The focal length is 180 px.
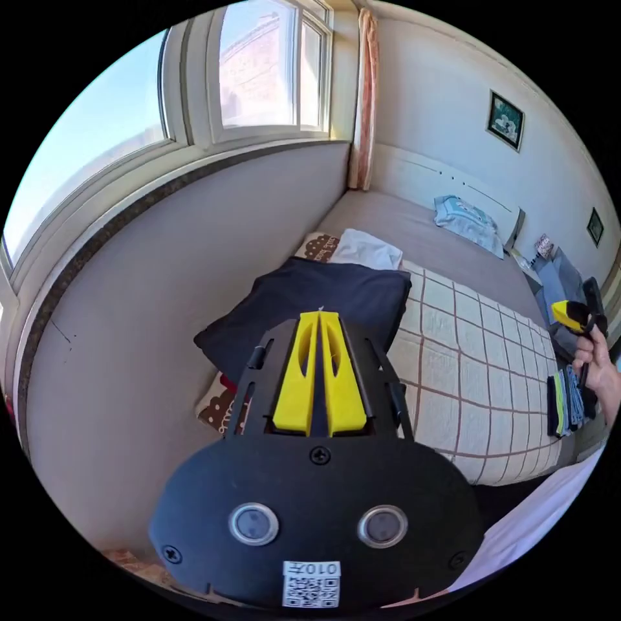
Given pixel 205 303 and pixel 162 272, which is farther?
pixel 205 303

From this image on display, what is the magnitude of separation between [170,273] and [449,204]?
2.035 meters

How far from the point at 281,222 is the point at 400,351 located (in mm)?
687

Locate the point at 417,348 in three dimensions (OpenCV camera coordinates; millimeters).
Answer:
(363, 113, 560)

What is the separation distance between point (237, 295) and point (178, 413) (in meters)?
0.451

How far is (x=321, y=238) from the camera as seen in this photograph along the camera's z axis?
2.956 ft

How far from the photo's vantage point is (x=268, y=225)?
63.6 cm

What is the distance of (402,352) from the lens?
0.553 meters

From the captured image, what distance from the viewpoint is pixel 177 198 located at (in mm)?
286

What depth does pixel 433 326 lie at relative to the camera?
2.011 ft

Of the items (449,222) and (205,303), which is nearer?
(205,303)

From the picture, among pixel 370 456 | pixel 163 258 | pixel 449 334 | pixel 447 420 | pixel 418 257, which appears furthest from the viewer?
pixel 418 257

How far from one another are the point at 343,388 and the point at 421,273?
914mm

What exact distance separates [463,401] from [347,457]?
0.680 m

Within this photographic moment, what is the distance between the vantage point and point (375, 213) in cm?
115.7

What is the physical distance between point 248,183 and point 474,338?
1.034 meters

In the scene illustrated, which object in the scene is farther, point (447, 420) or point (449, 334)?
point (449, 334)

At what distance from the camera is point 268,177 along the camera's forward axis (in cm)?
52.5

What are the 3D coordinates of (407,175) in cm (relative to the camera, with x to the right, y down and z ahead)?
(91.9, -135.4, 128.4)

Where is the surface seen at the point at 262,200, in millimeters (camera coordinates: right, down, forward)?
(-179, -410, 554)

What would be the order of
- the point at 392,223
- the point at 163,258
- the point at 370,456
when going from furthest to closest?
the point at 392,223, the point at 163,258, the point at 370,456

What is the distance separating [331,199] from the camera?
1175 millimetres

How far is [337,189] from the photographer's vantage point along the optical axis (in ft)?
4.038
